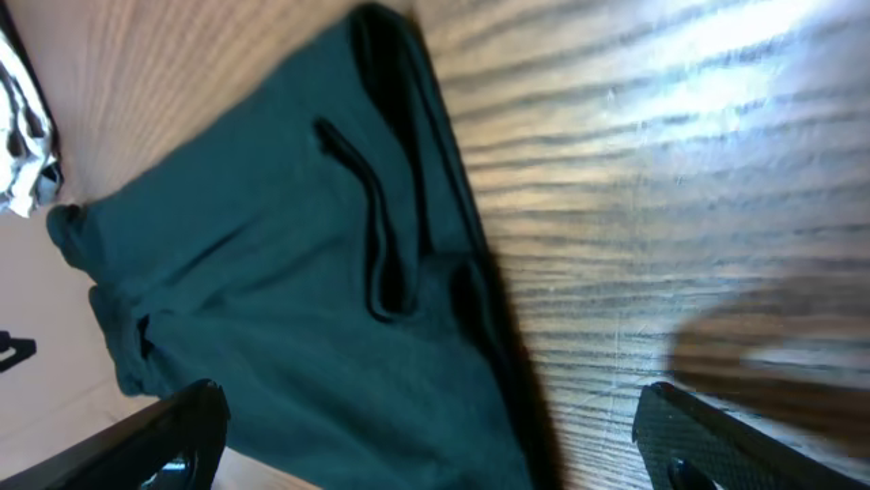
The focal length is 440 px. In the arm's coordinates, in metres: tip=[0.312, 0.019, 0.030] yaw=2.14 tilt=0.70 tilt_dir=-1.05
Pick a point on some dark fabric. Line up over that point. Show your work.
Dark fabric: at (282, 257)
Spot straight below the gripper: (526, 324)
Gap right in the picture ≈ -0.125 m
Gap up in the picture ≈ -0.016 m, after correcting for the viewing angle (in raw pixels, the point is above the landing spot)
Picture right, in the arm's axes = (cos(yaw), sin(yaw)) = (cos(2.14), sin(2.14)) = (-0.539, 0.842)
Picture up, in the arm's axes = (-sin(yaw), cos(yaw)) = (-0.842, -0.539)
Move = gap right × picture right + gap up × picture up = -0.125 × (-0.539, 0.842) + (-0.016) × (-0.842, -0.539) = (0.081, -0.097) m
Target = tip + move = (0.312, 0.019) + (0.081, -0.097) = (0.393, -0.078) m
Length of the move = √(0.081² + (-0.097)²) = 0.126 m
Already lined up (within 0.02 m)? 0.126 ≥ 0.02, so no
